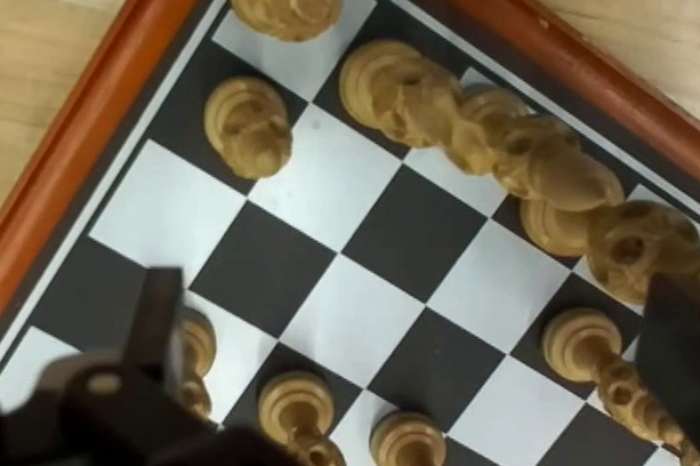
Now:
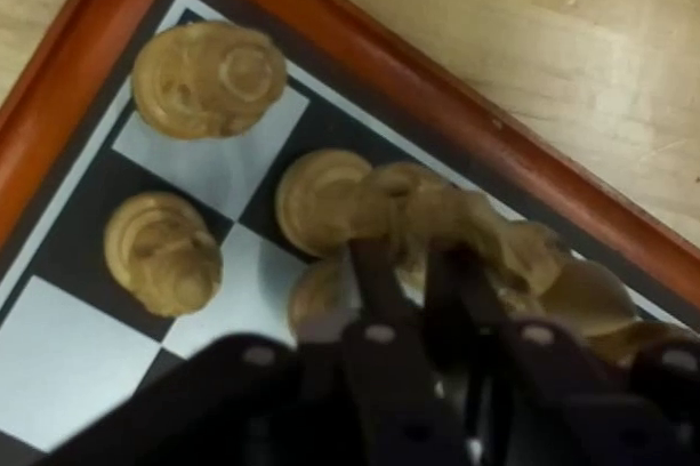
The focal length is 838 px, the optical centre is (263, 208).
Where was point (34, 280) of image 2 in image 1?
[150, 142]
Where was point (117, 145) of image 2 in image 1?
[215, 37]
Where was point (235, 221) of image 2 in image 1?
[309, 101]
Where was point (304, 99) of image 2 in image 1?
[372, 1]
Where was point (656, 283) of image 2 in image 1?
[674, 166]
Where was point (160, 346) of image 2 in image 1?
[246, 199]
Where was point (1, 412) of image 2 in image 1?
[124, 242]
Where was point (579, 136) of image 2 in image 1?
[624, 33]
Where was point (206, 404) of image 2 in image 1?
on the gripper
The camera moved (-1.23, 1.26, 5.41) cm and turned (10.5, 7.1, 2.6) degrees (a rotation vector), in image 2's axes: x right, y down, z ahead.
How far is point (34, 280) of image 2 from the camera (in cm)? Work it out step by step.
In image 1: (150, 142)
Lens distortion: small
Without the rotation = (150, 142) rotated by (-10.5, -7.1, -2.6) degrees = (42, 304)
Parallax in y = 304 - 280 = 24 px
Pixels from centre = 304 - 208 = 96 px
Depth = (focal length × move down - pixels from centre × move ahead) / parallax = (838 × 1.26 - 96 × 5.41) / 24 = (1055.88 - 519.36) / 24 = 536.52 / 24 = 22.4 cm
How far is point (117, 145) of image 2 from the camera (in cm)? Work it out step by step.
In image 1: (215, 37)
Lens distortion: small
Without the rotation = (215, 37) rotated by (-10.5, -7.1, -2.6) degrees = (107, 196)
Parallax in y = 196 - 145 = 51 px
Pixels from centre = 196 - 208 = -12 px
Depth = (focal length × move down - pixels from centre × move ahead) / parallax = (838 × 1.26 - (-12) × 5.41) / 51 = (1055.88 - (-64.92)) / 51 = 1120.8 / 51 = 22.0 cm
